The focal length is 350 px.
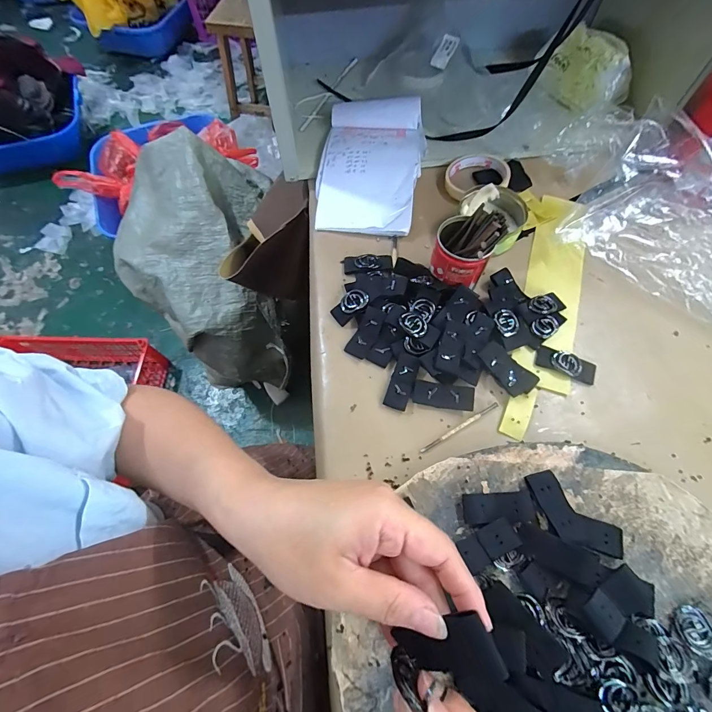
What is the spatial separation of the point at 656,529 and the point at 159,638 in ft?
1.310

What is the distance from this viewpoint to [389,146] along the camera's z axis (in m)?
0.528

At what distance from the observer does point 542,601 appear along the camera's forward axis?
286mm

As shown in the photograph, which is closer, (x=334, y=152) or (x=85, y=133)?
(x=334, y=152)

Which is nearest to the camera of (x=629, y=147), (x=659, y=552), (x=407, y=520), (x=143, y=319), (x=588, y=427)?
(x=407, y=520)

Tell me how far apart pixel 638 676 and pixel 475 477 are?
17.8 cm

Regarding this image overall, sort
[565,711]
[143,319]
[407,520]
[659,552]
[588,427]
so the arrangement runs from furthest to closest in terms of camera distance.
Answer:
[143,319]
[588,427]
[659,552]
[565,711]
[407,520]

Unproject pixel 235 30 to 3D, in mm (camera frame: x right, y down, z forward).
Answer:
(-453, -1224, 1320)

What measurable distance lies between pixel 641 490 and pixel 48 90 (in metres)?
2.592

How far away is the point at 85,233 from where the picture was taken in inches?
60.35

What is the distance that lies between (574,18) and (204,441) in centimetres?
58.5

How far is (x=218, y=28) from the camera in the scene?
143.2cm

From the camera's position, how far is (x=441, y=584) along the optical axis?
182 millimetres

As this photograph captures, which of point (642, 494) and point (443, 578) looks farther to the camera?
point (642, 494)

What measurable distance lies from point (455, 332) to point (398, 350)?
0.214ft

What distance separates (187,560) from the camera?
0.810 ft

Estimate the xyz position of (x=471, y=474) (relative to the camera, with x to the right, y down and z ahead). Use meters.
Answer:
(0.110, 0.112, 0.333)

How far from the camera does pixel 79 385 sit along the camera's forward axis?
0.254 m

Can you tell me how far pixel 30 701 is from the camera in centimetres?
14.5

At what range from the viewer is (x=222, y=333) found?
2.680 feet

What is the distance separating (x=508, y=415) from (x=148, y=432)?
335 mm

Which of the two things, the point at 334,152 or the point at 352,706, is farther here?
the point at 334,152

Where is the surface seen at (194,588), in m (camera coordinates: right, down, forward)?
(-0.111, 0.160, 0.241)
